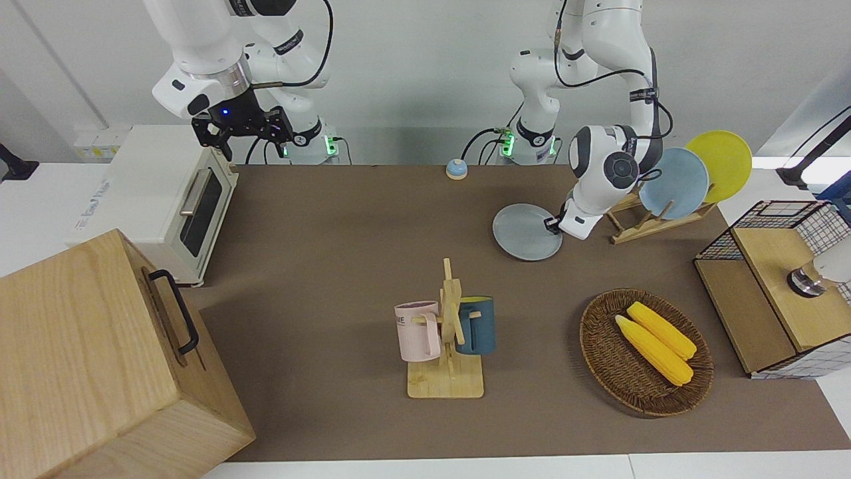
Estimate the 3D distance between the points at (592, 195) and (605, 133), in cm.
13.2
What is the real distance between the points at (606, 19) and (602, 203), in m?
0.35
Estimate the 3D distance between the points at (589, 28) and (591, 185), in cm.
31.1
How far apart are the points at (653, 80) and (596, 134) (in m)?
0.16
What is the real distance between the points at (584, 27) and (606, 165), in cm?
29.4
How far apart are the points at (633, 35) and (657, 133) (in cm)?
19.7
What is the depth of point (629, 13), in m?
0.77
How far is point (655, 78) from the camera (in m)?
0.82
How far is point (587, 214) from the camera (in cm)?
89.1
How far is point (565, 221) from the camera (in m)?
0.90
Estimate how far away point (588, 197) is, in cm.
83.9
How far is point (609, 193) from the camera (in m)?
0.80
